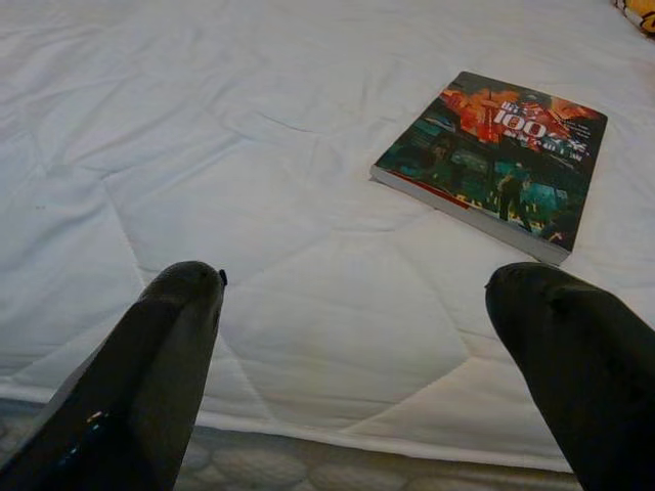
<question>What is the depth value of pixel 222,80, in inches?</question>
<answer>Approximately 14.3 in.</answer>
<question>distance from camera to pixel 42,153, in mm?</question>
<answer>Its depth is about 274 mm.</answer>
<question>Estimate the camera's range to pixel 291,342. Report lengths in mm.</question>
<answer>239 mm from the camera.</answer>
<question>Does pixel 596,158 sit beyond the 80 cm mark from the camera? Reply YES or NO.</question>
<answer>NO</answer>
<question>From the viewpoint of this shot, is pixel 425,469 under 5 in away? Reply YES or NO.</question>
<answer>NO</answer>
